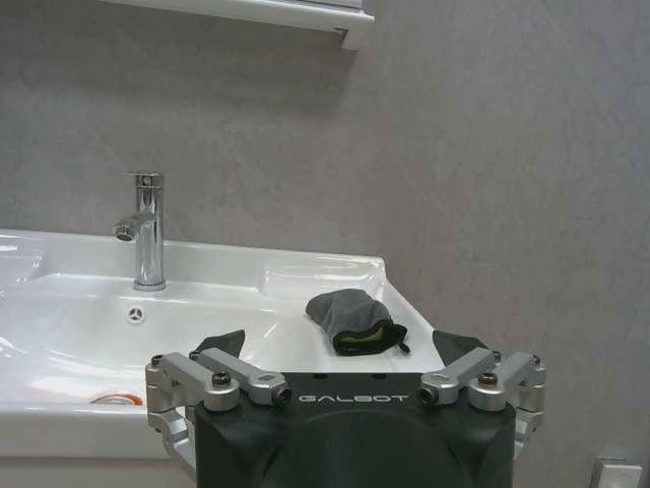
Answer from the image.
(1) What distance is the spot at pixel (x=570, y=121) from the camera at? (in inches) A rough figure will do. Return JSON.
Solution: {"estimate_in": 29}
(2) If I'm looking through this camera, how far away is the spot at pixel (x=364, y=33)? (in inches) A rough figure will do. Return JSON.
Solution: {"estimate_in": 24}
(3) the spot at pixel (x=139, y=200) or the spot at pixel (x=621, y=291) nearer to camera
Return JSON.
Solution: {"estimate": "spot at pixel (x=139, y=200)"}
